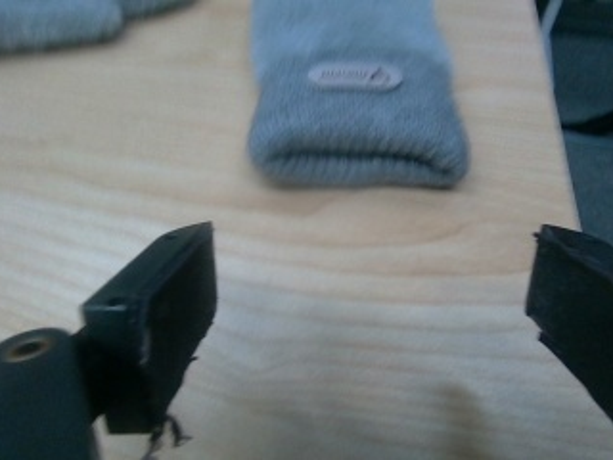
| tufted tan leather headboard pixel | not found |
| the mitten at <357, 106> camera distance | 15.6 centimetres |
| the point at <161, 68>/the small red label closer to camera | can't see any small red label |
